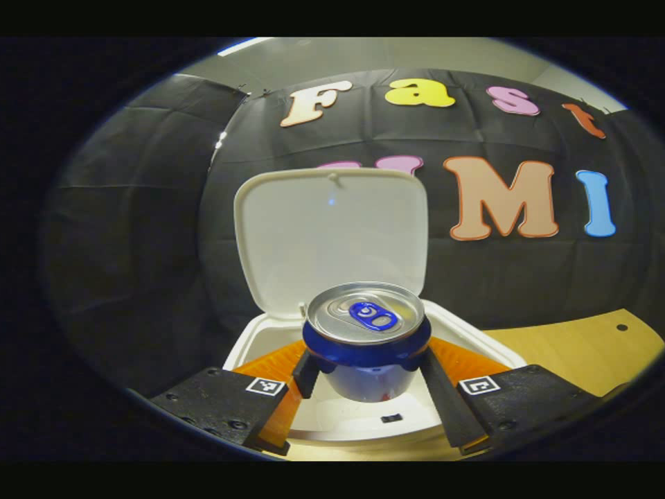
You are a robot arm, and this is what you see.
Operator: Looking at this photo, what's the depth of point (217, 296)? Measure in cm. No need to be exact. Format: JSON
Robot: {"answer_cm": 76}
Operator: Looking at this photo, what's the depth of point (371, 268)? Measure in cm. No need to be exact. Format: JSON
Robot: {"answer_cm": 23}
Operator: Looking at this photo, what's the depth of point (528, 286)? Measure in cm. No need to be exact. Format: JSON
Robot: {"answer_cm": 42}
Operator: Looking at this photo, what's the depth of point (382, 289)? Measure in cm. No need to be exact. Format: JSON
Robot: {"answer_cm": 13}
Operator: Looking at this photo, what's the depth of point (191, 274)? Measure in cm. No need to be exact. Format: JSON
Robot: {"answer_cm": 69}
Operator: Looking at this photo, what's the depth of point (472, 127)? Measure in cm. No need to be exact. Format: JSON
Robot: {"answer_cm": 43}
Operator: From where this photo was taken, how far away is point (393, 162)? Measure in cm. No need to be exact. Format: JSON
Robot: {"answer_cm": 53}
